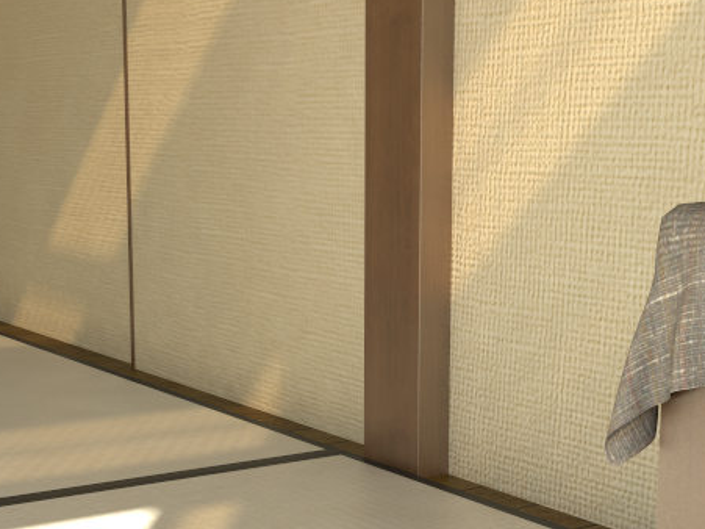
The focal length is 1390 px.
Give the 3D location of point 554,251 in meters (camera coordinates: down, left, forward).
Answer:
(-0.02, -0.35, 2.42)

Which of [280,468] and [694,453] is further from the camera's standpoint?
[280,468]

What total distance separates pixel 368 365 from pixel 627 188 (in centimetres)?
75

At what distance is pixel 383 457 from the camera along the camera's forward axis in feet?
9.07

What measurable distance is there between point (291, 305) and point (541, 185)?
920 millimetres

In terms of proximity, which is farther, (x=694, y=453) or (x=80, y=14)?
(x=80, y=14)

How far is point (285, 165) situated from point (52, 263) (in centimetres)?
152

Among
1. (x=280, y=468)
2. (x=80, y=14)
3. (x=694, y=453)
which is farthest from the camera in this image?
(x=80, y=14)

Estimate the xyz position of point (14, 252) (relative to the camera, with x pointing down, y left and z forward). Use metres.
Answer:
(-0.03, 1.12, 4.74)

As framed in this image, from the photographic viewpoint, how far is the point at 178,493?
2.53 m

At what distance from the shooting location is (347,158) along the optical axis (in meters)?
2.97

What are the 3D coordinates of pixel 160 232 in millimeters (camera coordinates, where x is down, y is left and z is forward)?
(-82, 508, 3746)

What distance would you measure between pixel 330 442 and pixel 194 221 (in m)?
0.84

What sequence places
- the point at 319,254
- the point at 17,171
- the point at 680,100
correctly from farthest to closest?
the point at 17,171 → the point at 319,254 → the point at 680,100

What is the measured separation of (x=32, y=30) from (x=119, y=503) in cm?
239

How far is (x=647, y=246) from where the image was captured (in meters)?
2.23

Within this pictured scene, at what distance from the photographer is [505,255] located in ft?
8.31

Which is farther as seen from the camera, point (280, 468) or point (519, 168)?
point (280, 468)

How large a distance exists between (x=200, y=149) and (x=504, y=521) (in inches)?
60.2

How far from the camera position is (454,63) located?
8.65 ft

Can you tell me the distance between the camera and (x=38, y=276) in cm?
457

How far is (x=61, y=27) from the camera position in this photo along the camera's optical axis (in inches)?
169

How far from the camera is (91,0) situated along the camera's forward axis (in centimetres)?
409
